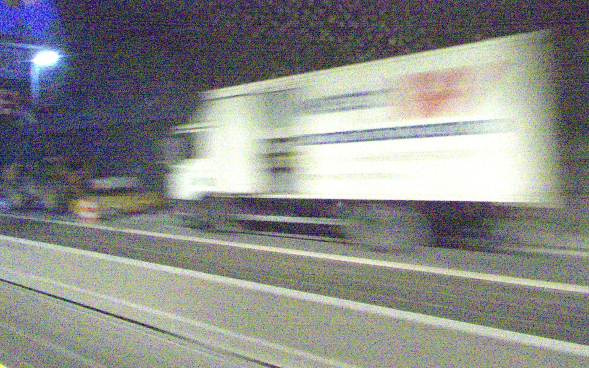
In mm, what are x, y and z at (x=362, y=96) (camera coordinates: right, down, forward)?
(1145, -1405, 6793)

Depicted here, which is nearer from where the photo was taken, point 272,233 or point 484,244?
point 484,244

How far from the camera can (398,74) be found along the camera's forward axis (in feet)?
21.0

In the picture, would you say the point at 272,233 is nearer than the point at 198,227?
Yes

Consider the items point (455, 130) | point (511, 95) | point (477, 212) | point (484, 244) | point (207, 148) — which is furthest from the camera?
point (207, 148)

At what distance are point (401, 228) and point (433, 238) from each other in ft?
6.10

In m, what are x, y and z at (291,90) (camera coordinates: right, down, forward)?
(-0.04, -1.71, 7.74)

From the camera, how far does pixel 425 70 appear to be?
613cm

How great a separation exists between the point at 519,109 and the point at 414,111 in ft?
4.89

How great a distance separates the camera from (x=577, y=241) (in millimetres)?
7166

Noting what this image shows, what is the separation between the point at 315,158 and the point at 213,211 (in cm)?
319

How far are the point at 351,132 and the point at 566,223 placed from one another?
4862 mm

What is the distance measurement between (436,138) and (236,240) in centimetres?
448

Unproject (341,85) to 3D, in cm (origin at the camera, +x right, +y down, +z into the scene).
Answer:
(82, -165, 703)

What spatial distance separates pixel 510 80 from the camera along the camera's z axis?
547 cm

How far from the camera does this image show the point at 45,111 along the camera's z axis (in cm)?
2012

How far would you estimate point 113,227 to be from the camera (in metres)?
10.7

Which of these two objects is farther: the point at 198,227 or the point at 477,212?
the point at 198,227

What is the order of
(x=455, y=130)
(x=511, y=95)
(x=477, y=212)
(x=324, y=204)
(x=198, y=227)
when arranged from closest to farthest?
(x=511, y=95)
(x=455, y=130)
(x=477, y=212)
(x=324, y=204)
(x=198, y=227)

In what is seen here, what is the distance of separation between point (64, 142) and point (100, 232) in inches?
303

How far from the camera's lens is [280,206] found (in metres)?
9.19

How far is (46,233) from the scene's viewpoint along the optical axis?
9910 millimetres

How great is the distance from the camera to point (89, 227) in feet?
35.5
